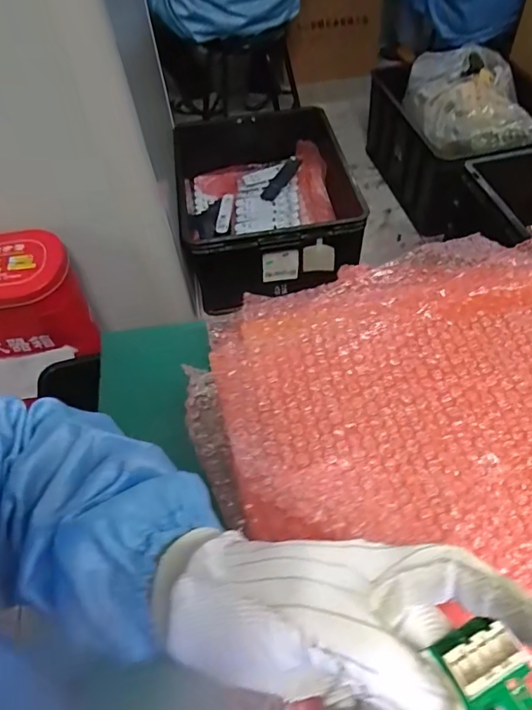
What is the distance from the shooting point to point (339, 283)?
0.455 metres

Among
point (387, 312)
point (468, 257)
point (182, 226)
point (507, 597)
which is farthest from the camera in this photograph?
point (182, 226)

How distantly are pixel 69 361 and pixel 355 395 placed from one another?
847 mm

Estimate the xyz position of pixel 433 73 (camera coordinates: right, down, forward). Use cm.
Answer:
(57.7, -97.0, 165.0)

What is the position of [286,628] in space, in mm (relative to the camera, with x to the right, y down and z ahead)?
(8, 102, 184)

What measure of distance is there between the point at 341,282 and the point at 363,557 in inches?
11.45

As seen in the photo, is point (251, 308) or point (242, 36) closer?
point (251, 308)

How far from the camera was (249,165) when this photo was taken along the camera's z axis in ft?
5.760

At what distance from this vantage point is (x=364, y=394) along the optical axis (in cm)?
36.9

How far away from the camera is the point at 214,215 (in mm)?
1633

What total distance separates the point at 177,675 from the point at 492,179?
1.054 meters

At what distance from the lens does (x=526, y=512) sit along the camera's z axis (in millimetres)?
316

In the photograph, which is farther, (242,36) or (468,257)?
(242,36)

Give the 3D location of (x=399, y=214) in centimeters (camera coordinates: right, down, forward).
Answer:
(47.7, -50.1, 172.2)

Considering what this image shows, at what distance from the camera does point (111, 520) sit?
252mm

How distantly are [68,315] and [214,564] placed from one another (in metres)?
0.833

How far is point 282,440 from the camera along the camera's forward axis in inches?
13.36

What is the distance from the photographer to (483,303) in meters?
0.423

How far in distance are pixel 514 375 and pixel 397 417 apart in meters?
0.104

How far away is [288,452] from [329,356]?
8.9cm

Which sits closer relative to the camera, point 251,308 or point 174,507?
point 174,507

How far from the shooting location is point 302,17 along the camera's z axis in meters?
2.015

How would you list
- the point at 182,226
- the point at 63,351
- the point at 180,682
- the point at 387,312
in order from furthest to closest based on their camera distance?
1. the point at 182,226
2. the point at 63,351
3. the point at 387,312
4. the point at 180,682
